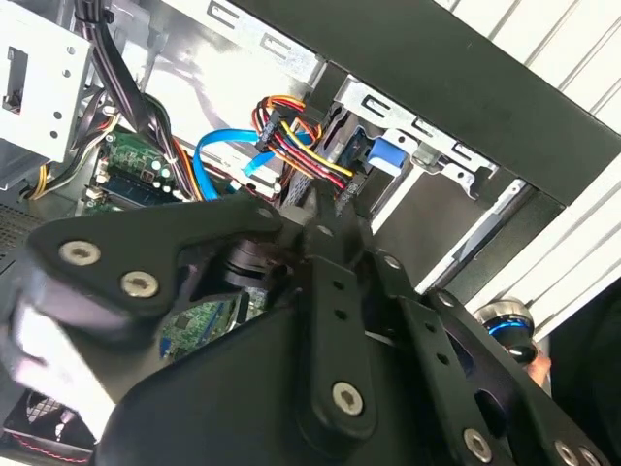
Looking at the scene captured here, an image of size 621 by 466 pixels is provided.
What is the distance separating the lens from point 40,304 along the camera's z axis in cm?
6.3

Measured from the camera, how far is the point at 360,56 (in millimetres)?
147

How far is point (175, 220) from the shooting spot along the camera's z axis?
0.089m

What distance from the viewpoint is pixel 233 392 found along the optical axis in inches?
2.47

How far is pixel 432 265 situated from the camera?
0.715 ft

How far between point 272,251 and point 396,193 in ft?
0.359

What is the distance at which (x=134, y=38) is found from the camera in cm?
24.6

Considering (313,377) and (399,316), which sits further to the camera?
(399,316)

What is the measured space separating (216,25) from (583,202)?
0.391 meters

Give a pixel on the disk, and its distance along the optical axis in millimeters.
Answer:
[383,156], 184 millimeters

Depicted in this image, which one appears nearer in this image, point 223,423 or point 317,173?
point 223,423

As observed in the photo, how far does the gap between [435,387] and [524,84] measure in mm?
133

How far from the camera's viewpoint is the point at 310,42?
14.5 cm

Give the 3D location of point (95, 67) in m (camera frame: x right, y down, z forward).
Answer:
(-0.110, -0.084, 0.196)

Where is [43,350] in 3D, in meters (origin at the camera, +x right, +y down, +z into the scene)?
(-0.046, 0.021, 0.066)

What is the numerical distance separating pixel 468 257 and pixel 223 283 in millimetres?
143

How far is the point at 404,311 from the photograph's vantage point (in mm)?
97

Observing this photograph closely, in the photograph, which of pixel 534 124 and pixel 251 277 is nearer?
pixel 251 277
